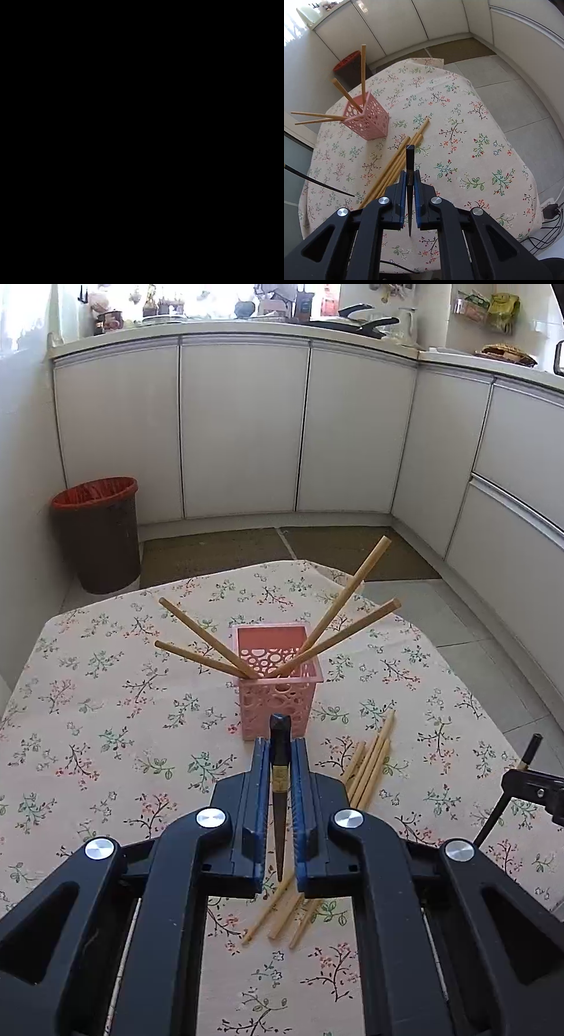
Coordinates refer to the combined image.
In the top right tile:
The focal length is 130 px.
the pink basket at (369, 121) camera depth: 10.3 inches
line length the tablecloth at (455, 103) to the pink basket at (369, 121): 8.0 inches
camera range to the surface at (487, 134): 9.8 inches
